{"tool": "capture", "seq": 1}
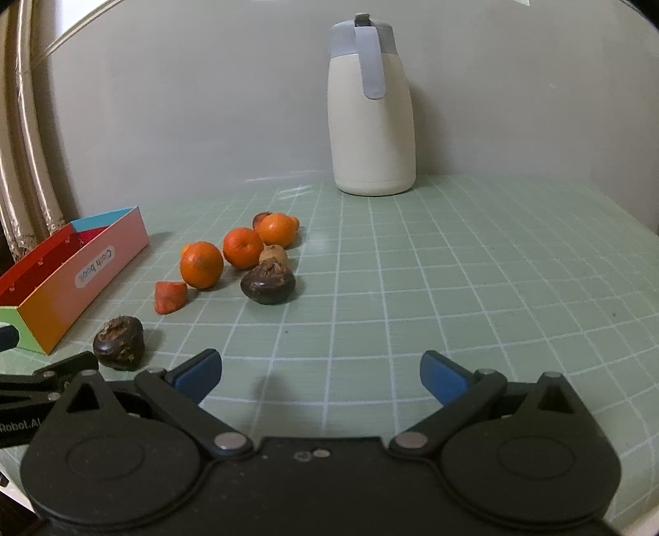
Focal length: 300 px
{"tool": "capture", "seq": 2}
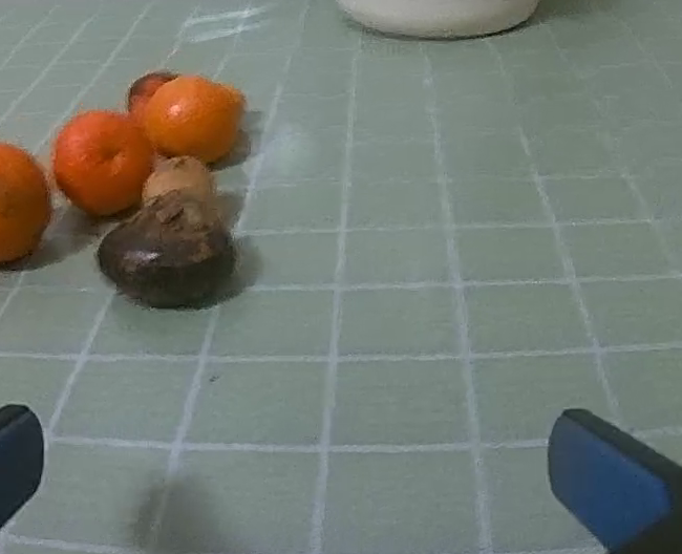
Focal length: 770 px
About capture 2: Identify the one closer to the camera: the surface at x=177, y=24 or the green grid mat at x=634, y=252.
the green grid mat at x=634, y=252

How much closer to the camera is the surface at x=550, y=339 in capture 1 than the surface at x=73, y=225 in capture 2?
12.1 centimeters

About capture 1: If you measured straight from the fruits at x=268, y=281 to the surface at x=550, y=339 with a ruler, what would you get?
21.3 centimeters

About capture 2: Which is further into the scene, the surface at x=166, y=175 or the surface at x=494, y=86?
the surface at x=494, y=86

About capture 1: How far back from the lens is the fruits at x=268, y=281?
23.2 centimeters

